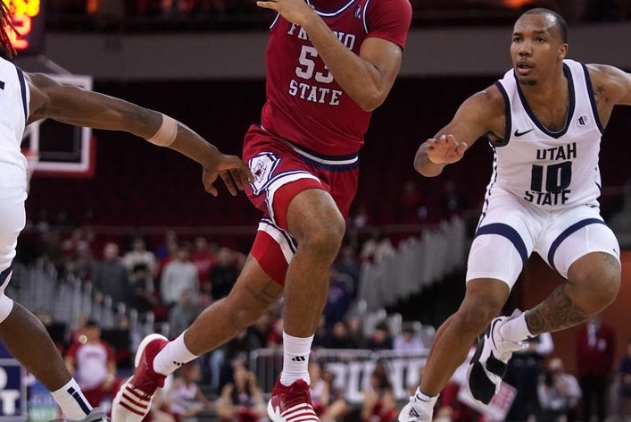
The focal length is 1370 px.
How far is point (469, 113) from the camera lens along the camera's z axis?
22.2ft

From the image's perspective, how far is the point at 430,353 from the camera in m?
6.71

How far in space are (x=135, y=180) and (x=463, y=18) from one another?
8.36 m

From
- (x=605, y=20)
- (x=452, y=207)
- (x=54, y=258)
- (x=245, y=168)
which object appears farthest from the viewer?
(x=605, y=20)

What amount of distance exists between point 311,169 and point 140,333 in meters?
12.1

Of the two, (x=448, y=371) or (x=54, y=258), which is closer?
(x=448, y=371)

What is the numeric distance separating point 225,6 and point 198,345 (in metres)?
26.3

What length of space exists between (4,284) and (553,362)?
13.6 meters

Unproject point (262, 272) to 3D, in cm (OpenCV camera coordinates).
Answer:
(-25, 29, 652)

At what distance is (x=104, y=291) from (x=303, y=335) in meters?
13.4

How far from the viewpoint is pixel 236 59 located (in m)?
31.3

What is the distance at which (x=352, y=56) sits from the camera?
19.3ft

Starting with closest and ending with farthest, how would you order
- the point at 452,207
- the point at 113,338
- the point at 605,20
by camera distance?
the point at 113,338 → the point at 452,207 → the point at 605,20

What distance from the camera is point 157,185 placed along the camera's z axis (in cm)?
2958

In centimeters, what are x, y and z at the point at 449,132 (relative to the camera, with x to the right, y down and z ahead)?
(62, -36, 632)

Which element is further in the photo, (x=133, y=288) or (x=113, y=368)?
(x=133, y=288)

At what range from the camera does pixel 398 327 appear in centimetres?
1915

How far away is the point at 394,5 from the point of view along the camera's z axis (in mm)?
6300

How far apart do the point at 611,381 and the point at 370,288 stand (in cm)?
410

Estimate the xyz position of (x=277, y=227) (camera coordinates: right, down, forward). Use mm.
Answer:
(-181, 78, 6460)

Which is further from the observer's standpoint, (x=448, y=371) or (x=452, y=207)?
(x=452, y=207)

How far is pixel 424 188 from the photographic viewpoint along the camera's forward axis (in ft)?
93.6

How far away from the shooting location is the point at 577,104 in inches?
275
